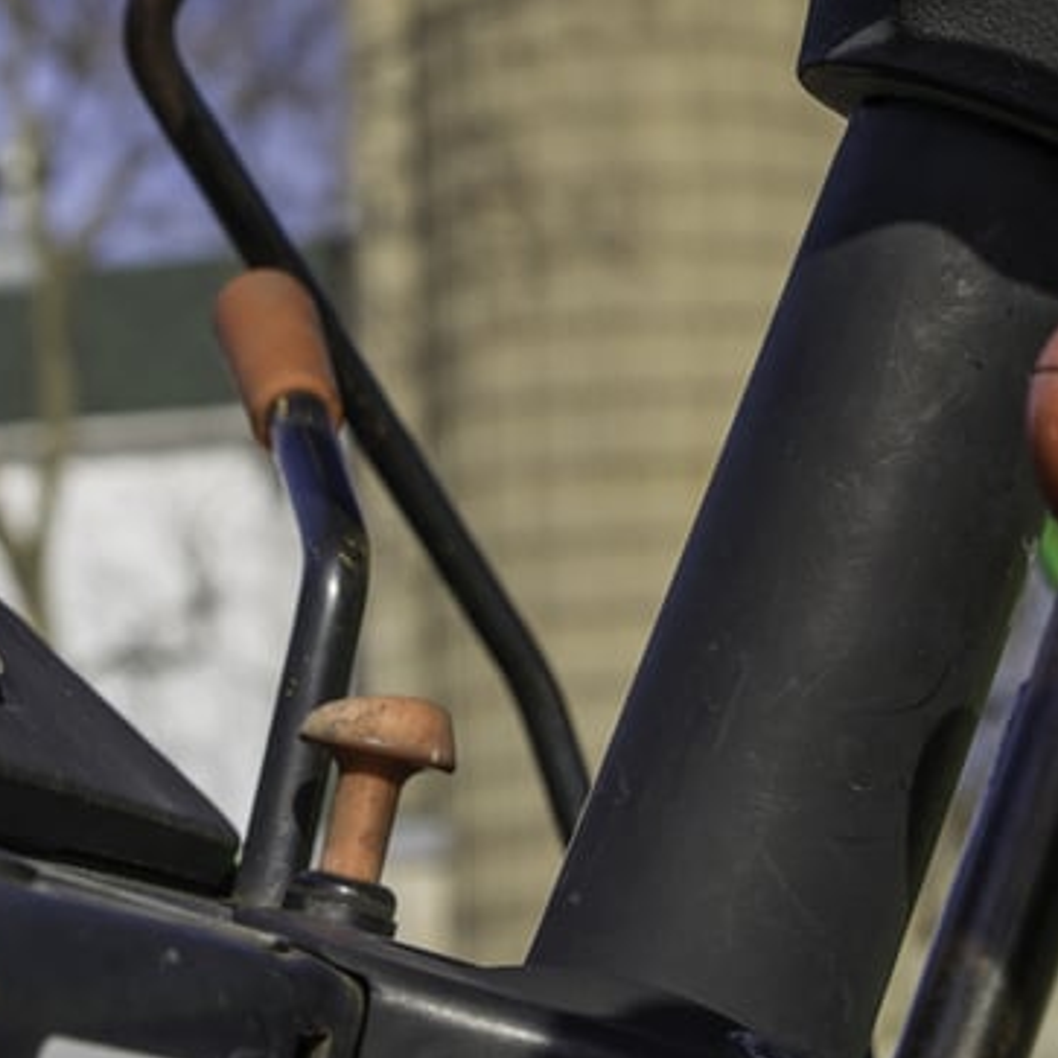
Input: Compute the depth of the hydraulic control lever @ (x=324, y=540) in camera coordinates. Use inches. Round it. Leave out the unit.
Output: 52
